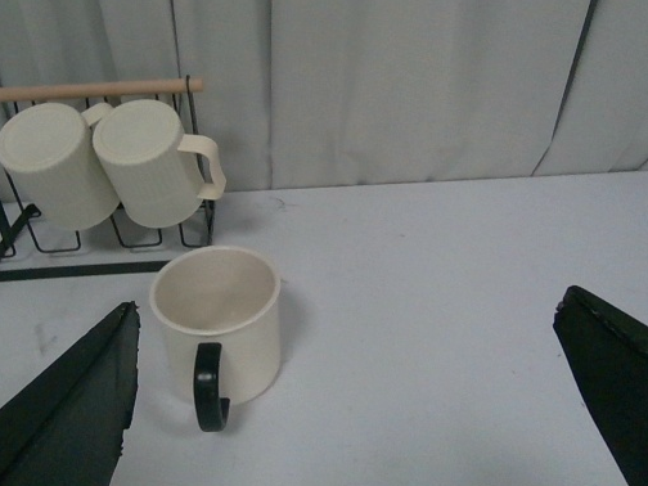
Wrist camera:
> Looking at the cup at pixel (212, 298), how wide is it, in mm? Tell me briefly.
About 83 mm.
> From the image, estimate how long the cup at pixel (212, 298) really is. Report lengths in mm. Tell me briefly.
120 mm, roughly.
